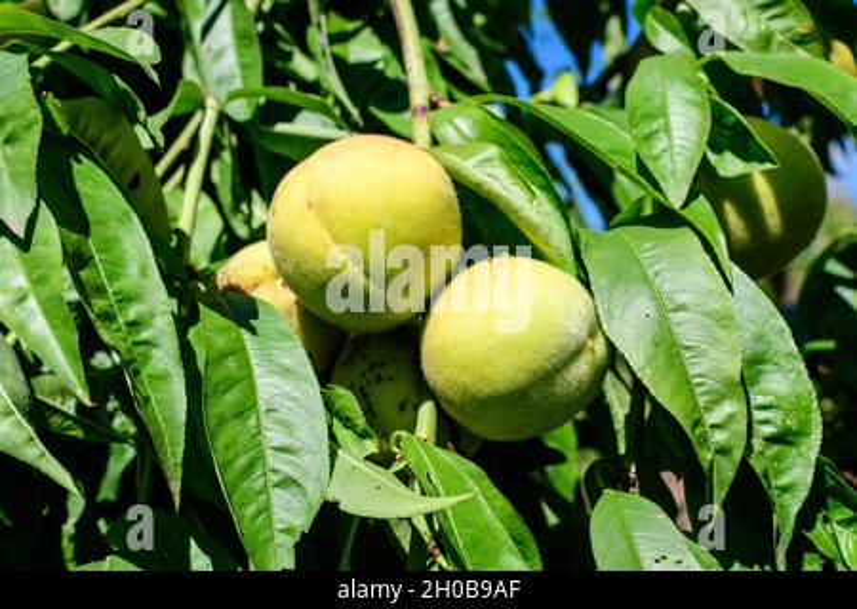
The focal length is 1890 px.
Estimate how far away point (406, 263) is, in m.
0.604
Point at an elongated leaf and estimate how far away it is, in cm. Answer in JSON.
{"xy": [119, 292], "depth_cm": 56.4}
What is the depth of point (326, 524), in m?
0.631
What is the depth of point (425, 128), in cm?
66.8
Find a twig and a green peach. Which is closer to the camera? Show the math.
Twig: at (197, 177), depth ≈ 69.8 cm
Green peach: at (351, 223), depth ≈ 59.7 cm
Depths: 59.7 < 69.8
Closer: green peach
